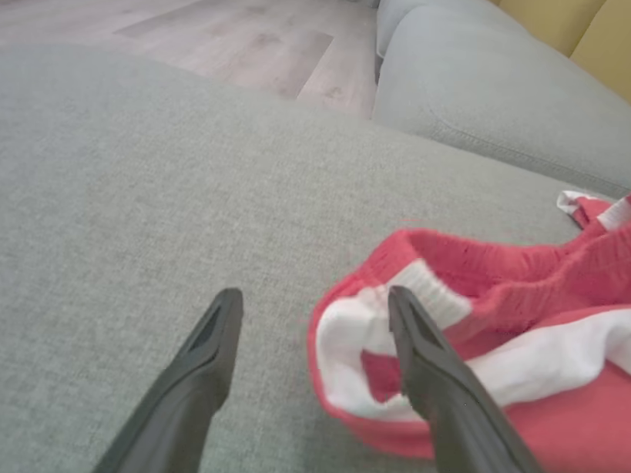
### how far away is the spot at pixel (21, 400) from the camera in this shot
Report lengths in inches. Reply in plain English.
It's roughly 4.3 inches from the lens.

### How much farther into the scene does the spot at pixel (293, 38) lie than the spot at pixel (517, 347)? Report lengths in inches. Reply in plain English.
The spot at pixel (293, 38) is 69.8 inches farther back.

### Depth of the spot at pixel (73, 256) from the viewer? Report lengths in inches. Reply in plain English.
The spot at pixel (73, 256) sits about 5.9 inches away.

